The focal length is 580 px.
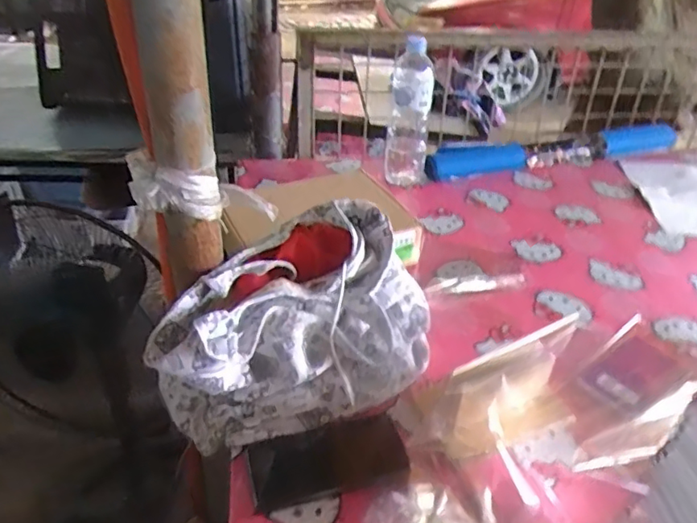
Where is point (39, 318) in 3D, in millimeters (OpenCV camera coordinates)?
(-616, 113, 1147)

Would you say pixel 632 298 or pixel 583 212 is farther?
pixel 583 212

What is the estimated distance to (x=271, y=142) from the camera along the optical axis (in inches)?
47.90

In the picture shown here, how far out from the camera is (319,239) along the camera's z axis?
26.89 inches

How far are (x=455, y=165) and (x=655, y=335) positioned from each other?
51.1 cm

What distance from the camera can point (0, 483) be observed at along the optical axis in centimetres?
143.2

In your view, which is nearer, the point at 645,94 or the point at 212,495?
the point at 212,495

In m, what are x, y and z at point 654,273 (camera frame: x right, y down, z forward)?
(0.482, 0.020, 0.905)

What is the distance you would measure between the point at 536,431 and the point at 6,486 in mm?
1376

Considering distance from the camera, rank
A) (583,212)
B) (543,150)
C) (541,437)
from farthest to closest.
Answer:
(543,150), (583,212), (541,437)

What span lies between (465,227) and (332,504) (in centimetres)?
58.5

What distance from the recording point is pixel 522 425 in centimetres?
63.2

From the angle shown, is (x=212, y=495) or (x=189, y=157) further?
(x=212, y=495)

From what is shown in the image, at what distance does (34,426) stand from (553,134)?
143.4 cm

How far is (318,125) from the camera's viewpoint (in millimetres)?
1238

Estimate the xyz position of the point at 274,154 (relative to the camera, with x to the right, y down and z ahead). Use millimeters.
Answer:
(-162, -234, 1252)

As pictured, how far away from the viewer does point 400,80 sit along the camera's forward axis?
40.08 inches

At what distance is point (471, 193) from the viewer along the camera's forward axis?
1087mm

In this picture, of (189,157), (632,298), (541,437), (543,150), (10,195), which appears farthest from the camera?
(10,195)

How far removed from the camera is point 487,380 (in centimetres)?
62.0

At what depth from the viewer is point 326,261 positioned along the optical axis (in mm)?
682

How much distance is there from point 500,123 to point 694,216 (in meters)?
0.580

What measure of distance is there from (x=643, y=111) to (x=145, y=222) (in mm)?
1641
